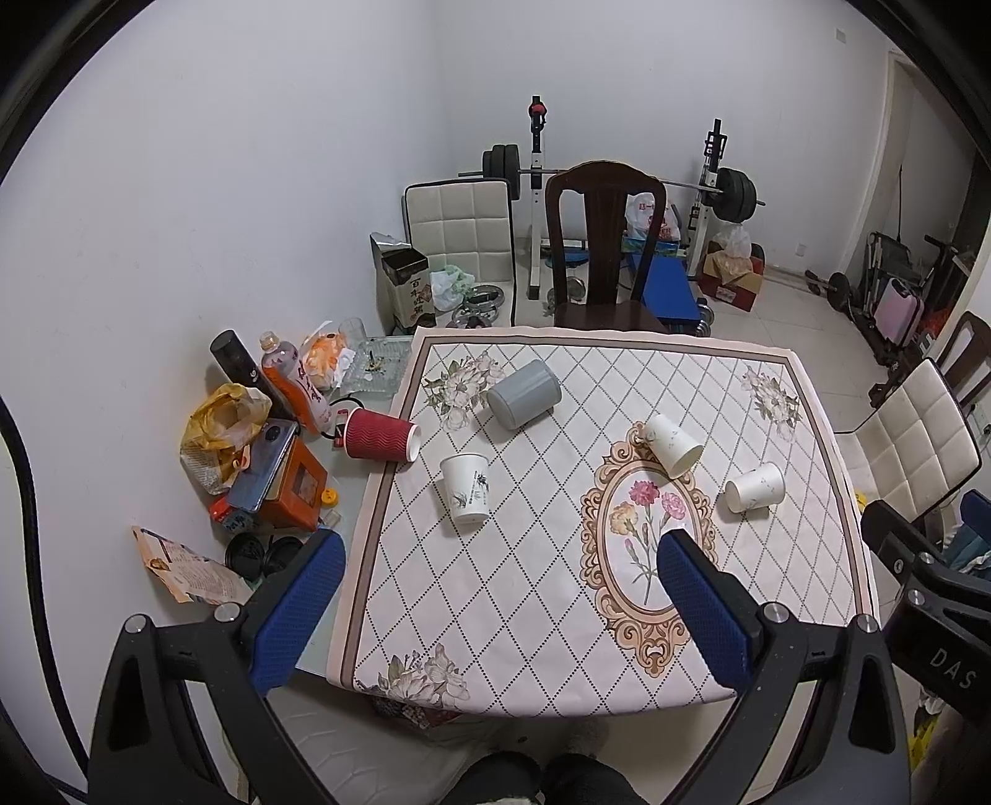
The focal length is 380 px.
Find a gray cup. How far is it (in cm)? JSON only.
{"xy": [531, 389], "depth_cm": 60.9}
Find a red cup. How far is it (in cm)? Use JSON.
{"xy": [376, 437], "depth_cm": 58.2}
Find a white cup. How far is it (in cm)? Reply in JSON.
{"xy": [762, 487], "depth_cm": 48.1}
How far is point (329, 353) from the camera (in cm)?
74.8
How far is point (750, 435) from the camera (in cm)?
60.6
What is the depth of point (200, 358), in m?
0.490
